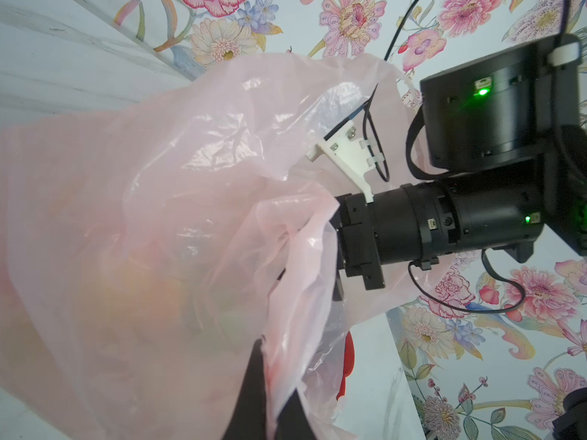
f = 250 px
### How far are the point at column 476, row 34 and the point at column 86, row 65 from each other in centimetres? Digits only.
80.7

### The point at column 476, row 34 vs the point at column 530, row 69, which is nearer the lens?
point at column 530, row 69

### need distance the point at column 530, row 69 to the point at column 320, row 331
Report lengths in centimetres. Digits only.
16.3

